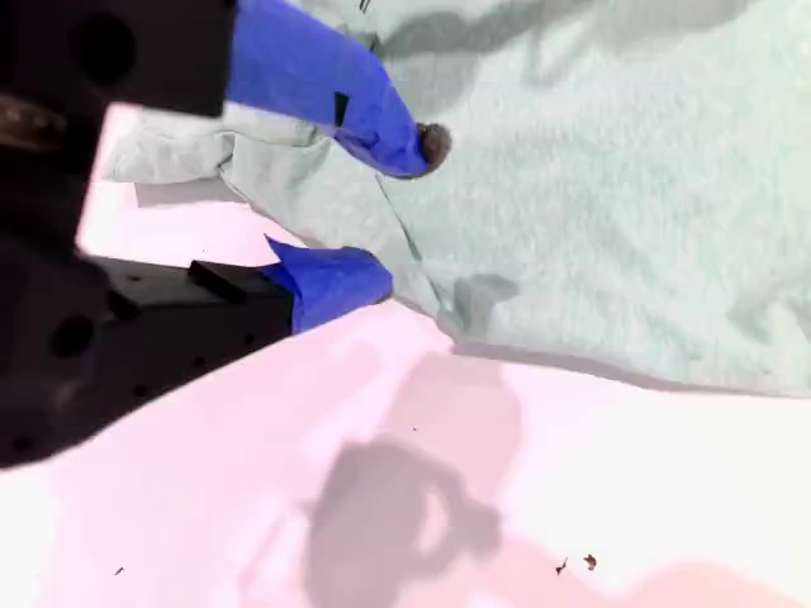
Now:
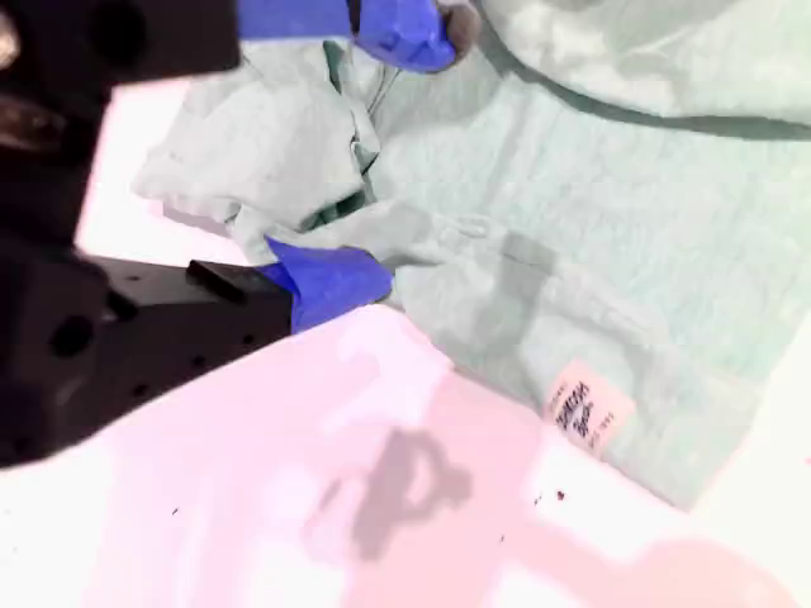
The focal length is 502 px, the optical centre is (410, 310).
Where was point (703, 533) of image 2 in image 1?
out of view
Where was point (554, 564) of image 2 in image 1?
out of view
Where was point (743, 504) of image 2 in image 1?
out of view
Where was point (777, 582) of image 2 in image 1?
out of view
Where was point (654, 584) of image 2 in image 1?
out of view
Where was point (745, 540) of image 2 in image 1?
out of view
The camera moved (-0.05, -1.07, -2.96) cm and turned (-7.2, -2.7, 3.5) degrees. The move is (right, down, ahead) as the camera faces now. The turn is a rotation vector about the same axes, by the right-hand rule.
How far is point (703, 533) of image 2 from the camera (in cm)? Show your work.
Same point in image 1: out of view, so can't triangulate
Depth: about 11.3 cm
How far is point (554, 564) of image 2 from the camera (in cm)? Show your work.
Same point in image 1: out of view, so can't triangulate
Depth: about 13.6 cm
